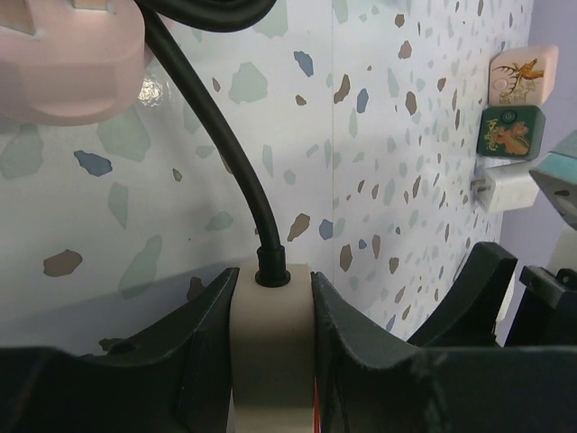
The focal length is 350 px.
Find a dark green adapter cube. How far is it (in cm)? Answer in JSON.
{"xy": [511, 128], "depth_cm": 38.8}
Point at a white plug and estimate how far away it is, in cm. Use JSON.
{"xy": [506, 188], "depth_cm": 40.2}
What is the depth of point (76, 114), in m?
0.074
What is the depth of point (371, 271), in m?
0.263
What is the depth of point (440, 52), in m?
0.289
